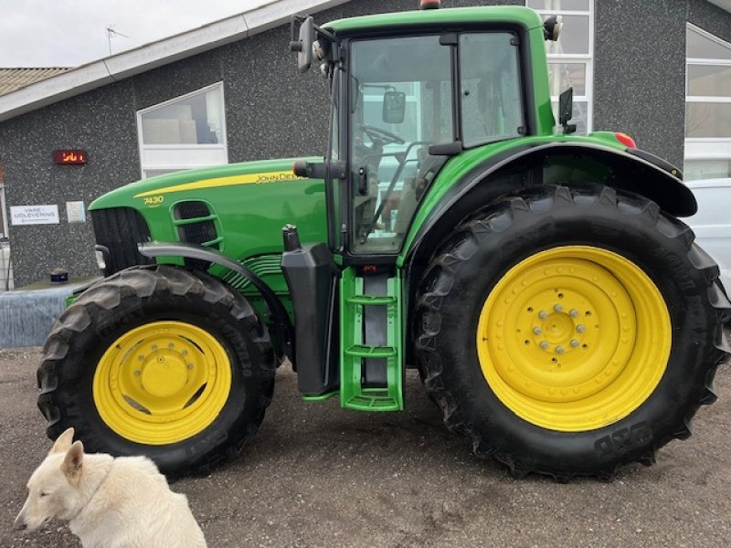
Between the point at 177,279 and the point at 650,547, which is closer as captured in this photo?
the point at 650,547

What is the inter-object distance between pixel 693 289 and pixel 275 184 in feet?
7.39

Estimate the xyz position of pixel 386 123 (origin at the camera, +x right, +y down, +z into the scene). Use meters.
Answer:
(0.11, -0.81, 3.01)

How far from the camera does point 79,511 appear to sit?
1.85m

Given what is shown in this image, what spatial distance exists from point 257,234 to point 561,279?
5.64 feet

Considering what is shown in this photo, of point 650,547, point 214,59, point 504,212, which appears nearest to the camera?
point 650,547

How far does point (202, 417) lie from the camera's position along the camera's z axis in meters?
2.87

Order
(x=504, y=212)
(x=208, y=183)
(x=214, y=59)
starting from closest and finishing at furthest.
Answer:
(x=504, y=212) < (x=208, y=183) < (x=214, y=59)

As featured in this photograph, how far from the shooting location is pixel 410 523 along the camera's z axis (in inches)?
94.1

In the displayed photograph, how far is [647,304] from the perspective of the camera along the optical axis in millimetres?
2770

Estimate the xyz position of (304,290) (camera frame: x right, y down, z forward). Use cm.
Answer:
(-31, 9, 283)

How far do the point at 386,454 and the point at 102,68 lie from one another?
21.7 ft

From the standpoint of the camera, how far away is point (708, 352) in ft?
8.69

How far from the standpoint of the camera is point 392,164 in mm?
3041

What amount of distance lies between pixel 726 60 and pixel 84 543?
34.2 feet

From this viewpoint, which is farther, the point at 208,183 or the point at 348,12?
the point at 348,12

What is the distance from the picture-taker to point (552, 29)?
3.06 meters

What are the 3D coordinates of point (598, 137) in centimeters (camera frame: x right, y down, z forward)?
(133, -78, 317)

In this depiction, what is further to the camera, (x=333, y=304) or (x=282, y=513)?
(x=333, y=304)

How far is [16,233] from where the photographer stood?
24.9 feet

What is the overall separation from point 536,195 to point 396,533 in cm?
166

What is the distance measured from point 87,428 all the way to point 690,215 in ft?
10.7

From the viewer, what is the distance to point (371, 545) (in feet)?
7.36
